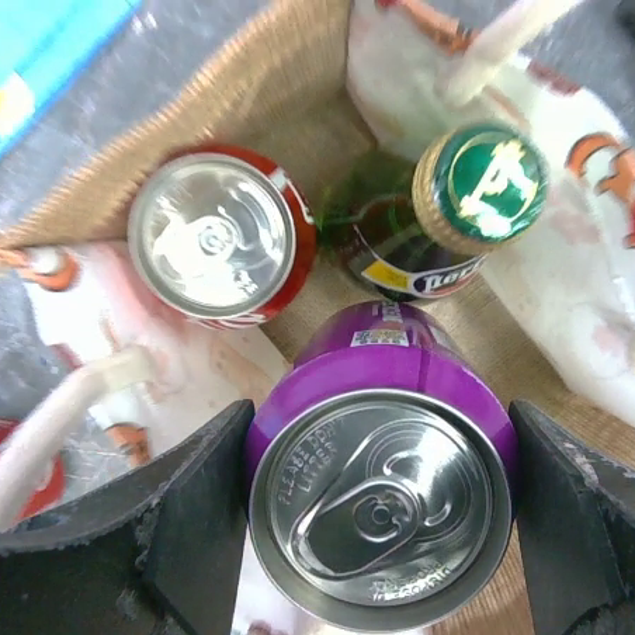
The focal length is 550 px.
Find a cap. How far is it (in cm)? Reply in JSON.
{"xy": [482, 179], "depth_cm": 12.3}
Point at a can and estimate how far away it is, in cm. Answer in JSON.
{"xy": [222, 245], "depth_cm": 18.1}
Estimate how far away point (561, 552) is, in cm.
9.6
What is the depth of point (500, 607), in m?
0.188
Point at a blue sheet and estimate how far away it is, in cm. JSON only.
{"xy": [7, 55], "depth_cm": 26.4}
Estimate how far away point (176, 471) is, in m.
0.093
